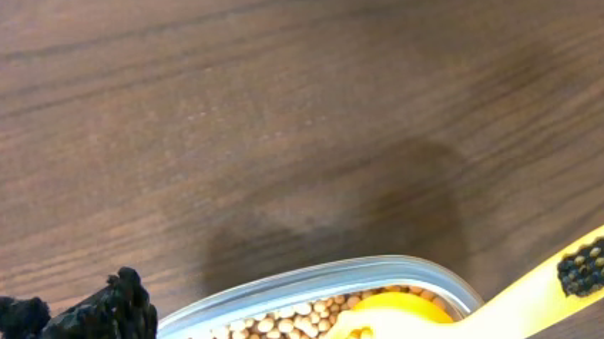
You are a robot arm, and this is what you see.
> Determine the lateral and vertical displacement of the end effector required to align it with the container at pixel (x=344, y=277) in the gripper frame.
Left by 9 millimetres, down by 55 millimetres.
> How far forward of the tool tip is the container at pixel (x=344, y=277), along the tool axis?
About 73 millimetres.
